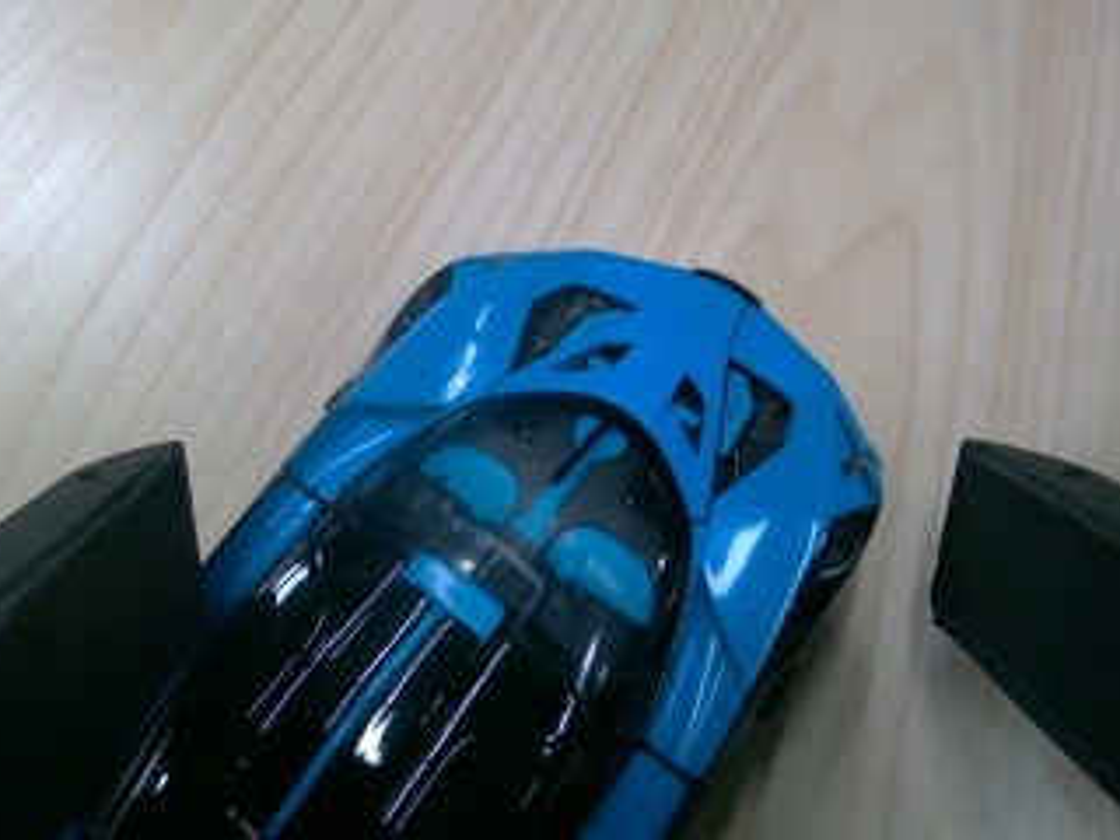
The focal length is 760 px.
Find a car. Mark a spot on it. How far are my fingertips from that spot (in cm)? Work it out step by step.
Where the fingertips would meet: pixel (555, 470), depth: about 11.4 cm
Car: pixel (530, 568), depth: about 8.7 cm
Ahead = object depth - fingertip depth = 8.7 - 11.4 = -2.7 cm
Right of the fingertips: about -0.5 cm
Down from the fingertips: about 1.0 cm
Straight-line distance = sqrt(ahead^2 + right^2 + down^2) = sqrt((-2.7)^2 + (-0.5)^2 + 1.0^2) = 2.9 cm
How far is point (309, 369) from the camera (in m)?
0.132
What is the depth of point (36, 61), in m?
0.169
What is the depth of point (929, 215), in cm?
13.5
